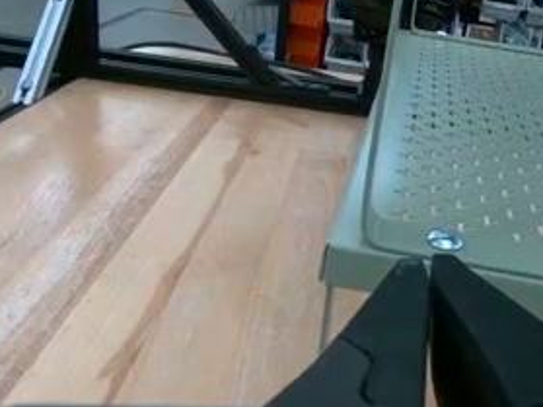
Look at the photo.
Prompt: What depth would a depth sensor at the camera report for the surface at 16,100?
Response: 680 millimetres.

Prompt: whether the surface at 499,4 is farther from the viewer than the surface at 199,174
Write 1 for yes and 0 for no.
Response: 1

Prompt: Report the depth value at the surface at 316,369.
Response: 67 millimetres.

Prompt: Looking at this photo, what's the depth of the surface at 96,41?
Response: 765 millimetres.

Prompt: What's the camera depth reading for the surface at 141,217?
Response: 486 millimetres.

